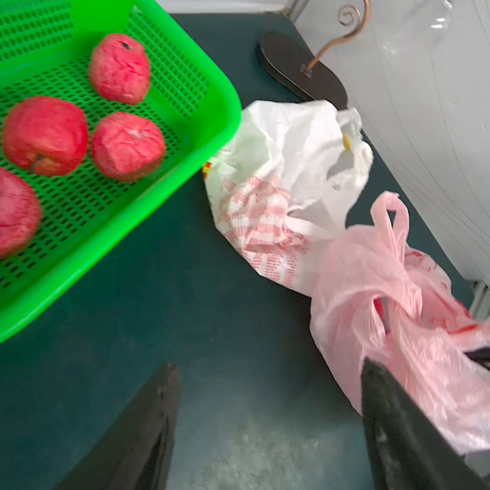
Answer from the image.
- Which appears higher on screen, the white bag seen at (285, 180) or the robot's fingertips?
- the white bag seen at (285, 180)
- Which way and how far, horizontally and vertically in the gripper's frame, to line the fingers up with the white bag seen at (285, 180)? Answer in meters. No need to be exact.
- right by 0.02 metres, then down by 0.08 metres
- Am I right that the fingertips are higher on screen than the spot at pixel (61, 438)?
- yes
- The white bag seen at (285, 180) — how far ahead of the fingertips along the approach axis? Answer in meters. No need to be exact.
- 0.34 metres
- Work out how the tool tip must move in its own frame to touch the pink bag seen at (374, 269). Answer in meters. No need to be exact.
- right by 0.10 metres, then down by 0.12 metres, then forward by 0.20 metres
